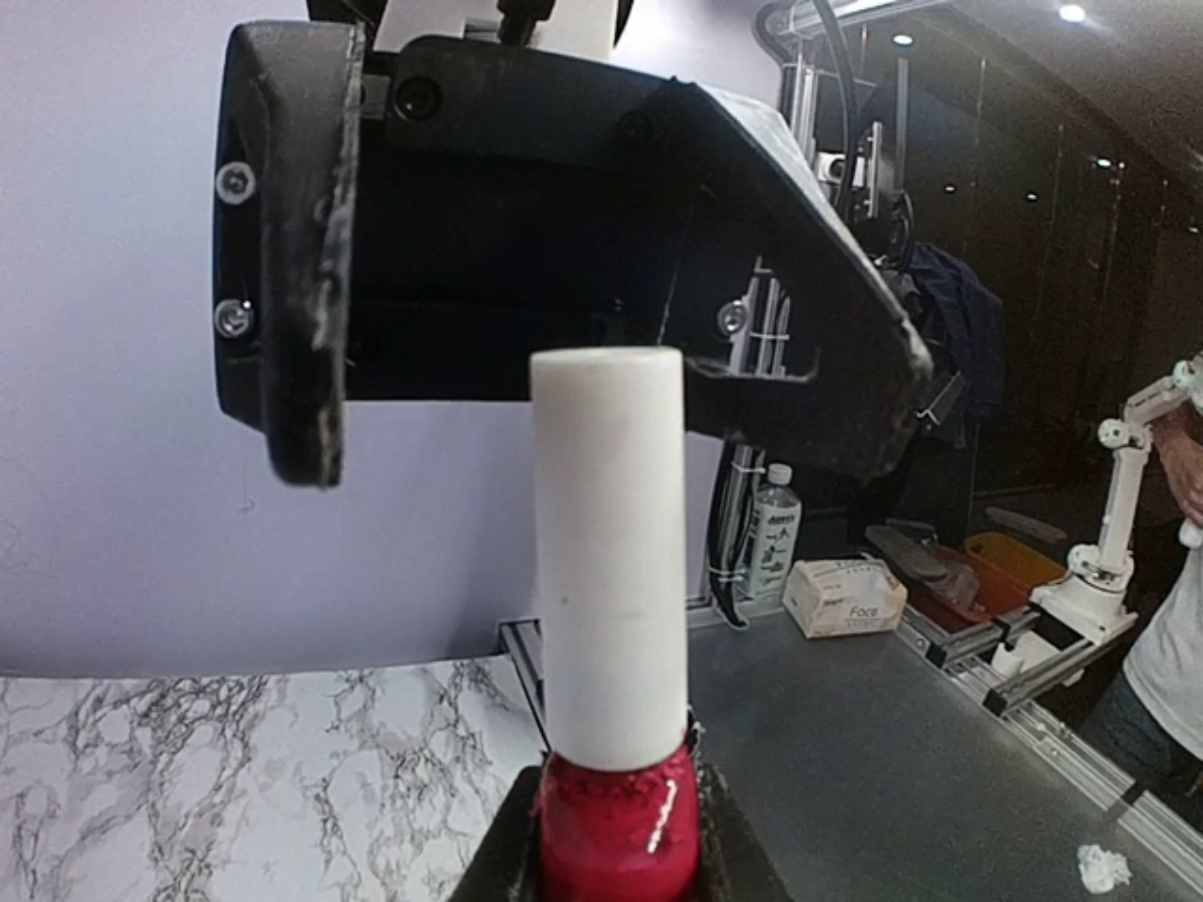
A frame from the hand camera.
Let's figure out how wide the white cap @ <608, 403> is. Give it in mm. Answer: Approx. 15 mm
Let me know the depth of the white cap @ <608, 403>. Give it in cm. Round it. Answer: Approx. 6 cm
